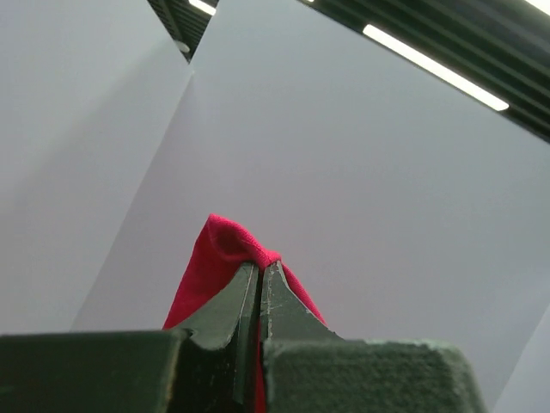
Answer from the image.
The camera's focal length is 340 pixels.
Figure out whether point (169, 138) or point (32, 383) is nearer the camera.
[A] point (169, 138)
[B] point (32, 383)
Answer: [B] point (32, 383)
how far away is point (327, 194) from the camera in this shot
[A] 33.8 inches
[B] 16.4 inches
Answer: [A] 33.8 inches
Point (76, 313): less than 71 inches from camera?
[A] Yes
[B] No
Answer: [A] Yes
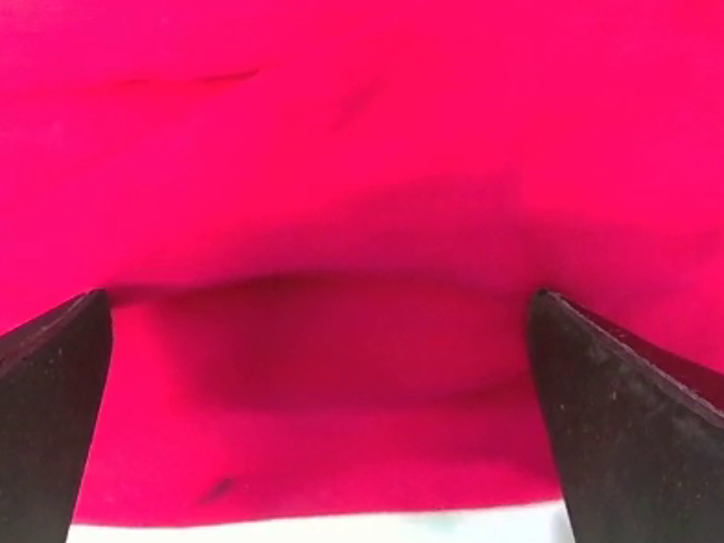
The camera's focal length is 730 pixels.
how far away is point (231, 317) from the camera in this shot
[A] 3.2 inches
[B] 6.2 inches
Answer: [B] 6.2 inches
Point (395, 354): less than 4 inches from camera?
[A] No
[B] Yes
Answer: [A] No
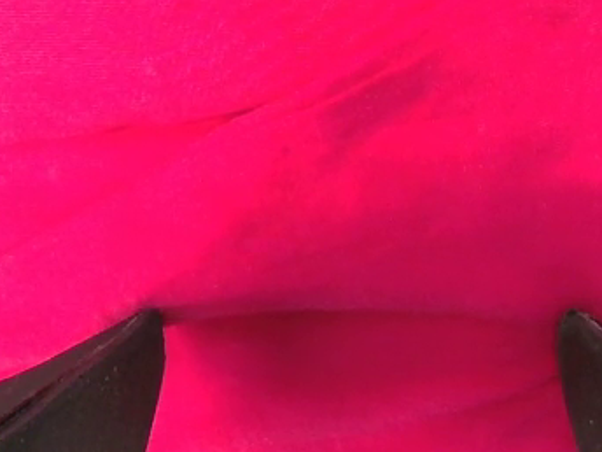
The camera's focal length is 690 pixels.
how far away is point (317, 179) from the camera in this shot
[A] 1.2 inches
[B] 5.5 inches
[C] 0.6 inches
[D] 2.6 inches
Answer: [B] 5.5 inches
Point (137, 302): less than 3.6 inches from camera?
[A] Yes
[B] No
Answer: [B] No
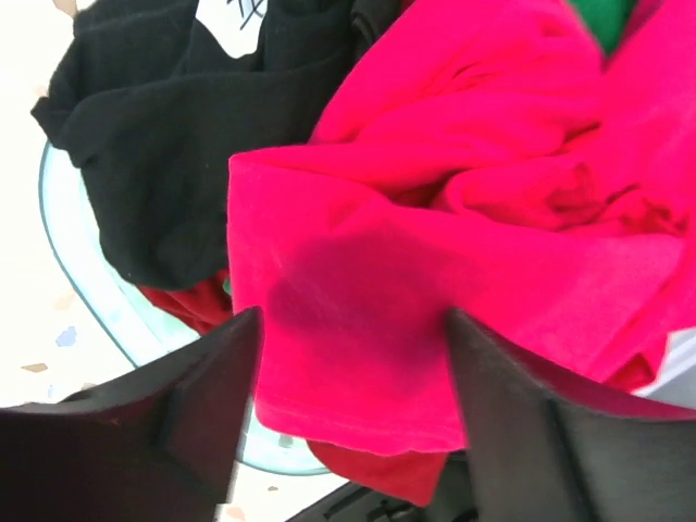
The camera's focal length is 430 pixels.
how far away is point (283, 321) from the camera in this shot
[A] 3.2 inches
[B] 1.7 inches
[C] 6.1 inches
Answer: [C] 6.1 inches
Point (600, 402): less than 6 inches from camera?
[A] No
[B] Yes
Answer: [B] Yes
